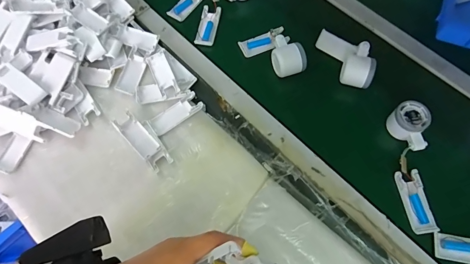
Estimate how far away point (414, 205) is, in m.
0.54
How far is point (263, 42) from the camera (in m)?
0.68
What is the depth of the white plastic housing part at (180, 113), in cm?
61.2
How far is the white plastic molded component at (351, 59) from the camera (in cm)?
64.4
